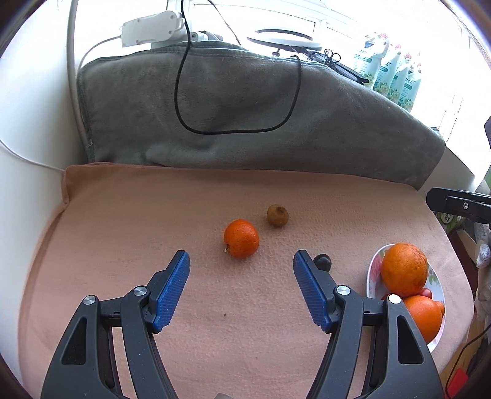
**Width across the orange at 241,237, please. [cm] Roughly is fine.**
~4 cm

**What's the as-the-crow-flies distance from the flowered white plate at 376,287 to the orange at 241,237 (cm)? Roughly is fine.**
~18 cm

**How far from the camera would you say the flowered white plate at 376,287 is (cm)? Roughly is fine.**
~17 cm

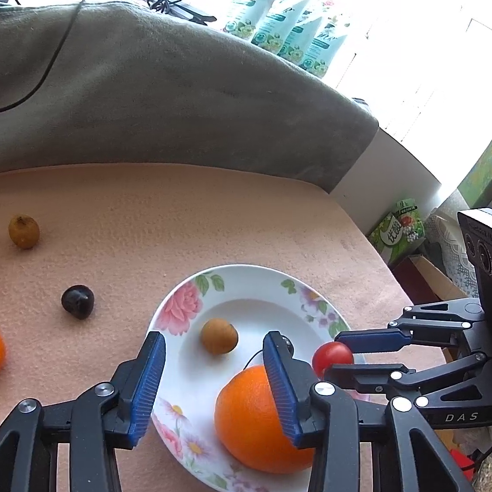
**What's the as-the-crow-flies distance from the small brown round fruit at 218,334 to the cherry tomato at 334,352 (cm)? Roughly is fine.**
~8 cm

**How far from the camera would you say the small brown round fruit at 218,334 is (cm)? Roughly is fine.**
~18 cm

